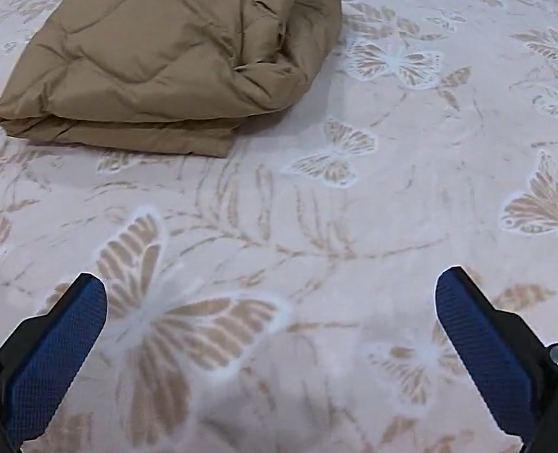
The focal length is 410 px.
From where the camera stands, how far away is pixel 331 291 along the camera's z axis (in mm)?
238

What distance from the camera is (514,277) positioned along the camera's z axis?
9.19 inches

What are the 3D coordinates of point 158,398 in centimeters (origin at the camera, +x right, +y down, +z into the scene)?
(-6.5, 9.8, 20.4)

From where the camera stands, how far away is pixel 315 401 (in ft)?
0.666

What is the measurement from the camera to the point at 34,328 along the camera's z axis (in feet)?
0.274

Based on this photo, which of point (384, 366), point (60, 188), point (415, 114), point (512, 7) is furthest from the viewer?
point (512, 7)

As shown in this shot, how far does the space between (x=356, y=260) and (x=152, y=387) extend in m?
0.144

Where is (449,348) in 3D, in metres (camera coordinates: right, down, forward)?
(0.097, 0.074, 0.212)

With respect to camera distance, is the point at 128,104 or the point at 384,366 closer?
the point at 384,366

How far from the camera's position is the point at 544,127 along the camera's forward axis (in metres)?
0.319

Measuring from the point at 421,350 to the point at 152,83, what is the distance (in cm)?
24.6

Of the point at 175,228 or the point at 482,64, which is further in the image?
the point at 482,64

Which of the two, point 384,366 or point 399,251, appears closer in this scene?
point 384,366

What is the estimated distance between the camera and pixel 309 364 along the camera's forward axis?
0.213 metres

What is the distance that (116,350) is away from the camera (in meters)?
0.216

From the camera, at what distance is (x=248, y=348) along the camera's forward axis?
220 millimetres

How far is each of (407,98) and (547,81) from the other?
0.197 m

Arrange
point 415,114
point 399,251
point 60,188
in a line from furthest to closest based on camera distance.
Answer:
point 415,114, point 60,188, point 399,251

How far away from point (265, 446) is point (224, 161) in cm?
20.6

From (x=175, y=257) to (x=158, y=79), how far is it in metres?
0.124

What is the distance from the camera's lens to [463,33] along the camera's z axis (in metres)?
0.426

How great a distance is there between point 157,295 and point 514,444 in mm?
232

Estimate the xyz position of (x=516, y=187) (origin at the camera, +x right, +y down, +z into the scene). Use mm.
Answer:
(187, -23, 278)
